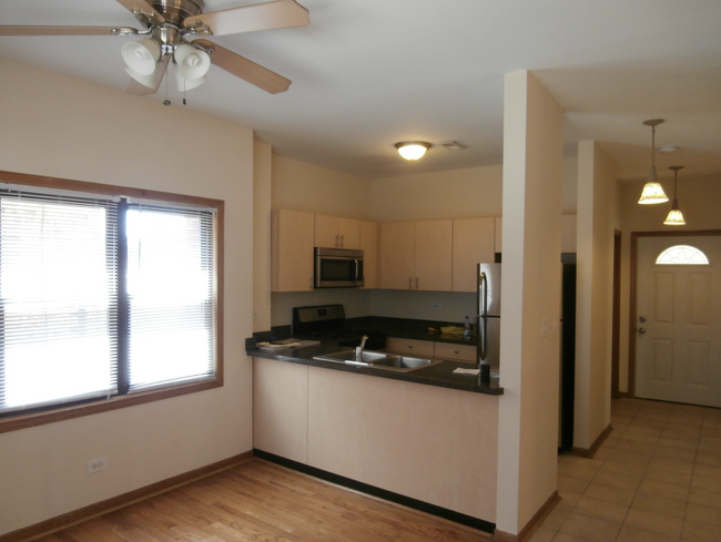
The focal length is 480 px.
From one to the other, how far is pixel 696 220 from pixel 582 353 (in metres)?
2.85

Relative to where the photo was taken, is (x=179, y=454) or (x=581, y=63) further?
(x=179, y=454)

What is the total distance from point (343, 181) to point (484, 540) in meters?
3.87

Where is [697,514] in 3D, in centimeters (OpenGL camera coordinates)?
(222, -161, -319)

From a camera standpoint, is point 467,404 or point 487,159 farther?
point 487,159

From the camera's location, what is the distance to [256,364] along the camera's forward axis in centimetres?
402

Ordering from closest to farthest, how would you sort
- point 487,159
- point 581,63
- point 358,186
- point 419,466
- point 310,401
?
point 581,63 → point 419,466 → point 310,401 → point 487,159 → point 358,186

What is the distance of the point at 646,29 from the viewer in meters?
2.21

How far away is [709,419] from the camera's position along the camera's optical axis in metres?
5.26

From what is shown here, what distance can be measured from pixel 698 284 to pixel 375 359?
4.33 meters

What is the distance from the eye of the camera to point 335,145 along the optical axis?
4.34m

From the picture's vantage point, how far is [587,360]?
4.16 meters

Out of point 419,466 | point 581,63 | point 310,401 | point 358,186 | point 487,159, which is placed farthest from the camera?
point 358,186

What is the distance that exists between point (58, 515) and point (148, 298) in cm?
138

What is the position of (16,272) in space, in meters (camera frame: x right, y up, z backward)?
(-1.93, -0.01, -2.71)

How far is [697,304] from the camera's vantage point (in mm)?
5715

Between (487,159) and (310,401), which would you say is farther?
(487,159)

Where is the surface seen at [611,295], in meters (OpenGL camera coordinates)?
(2.50, -0.24, -4.80)

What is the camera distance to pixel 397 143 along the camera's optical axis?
4.25m

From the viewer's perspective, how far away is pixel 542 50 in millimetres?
2455

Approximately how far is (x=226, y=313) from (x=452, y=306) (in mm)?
2655

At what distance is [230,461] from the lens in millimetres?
3826

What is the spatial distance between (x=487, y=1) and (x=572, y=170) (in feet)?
9.93
